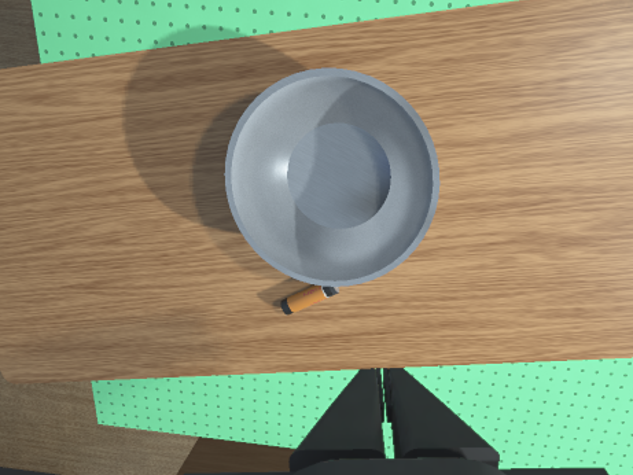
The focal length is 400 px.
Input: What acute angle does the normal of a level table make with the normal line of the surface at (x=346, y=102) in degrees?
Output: ~52 degrees
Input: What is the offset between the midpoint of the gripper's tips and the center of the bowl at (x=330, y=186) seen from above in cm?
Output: ~6.9 centimeters
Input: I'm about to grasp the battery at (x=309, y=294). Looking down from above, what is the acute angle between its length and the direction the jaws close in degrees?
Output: ~26 degrees
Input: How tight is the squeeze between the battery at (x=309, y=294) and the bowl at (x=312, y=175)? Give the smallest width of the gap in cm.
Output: ~2.5 centimeters
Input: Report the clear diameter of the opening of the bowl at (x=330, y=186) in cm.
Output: ~13.4 centimeters
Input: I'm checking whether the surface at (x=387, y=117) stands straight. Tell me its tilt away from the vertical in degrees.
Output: ~33 degrees
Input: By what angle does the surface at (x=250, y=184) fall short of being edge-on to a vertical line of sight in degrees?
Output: ~27 degrees
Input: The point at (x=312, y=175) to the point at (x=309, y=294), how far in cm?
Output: ~9.7 centimeters
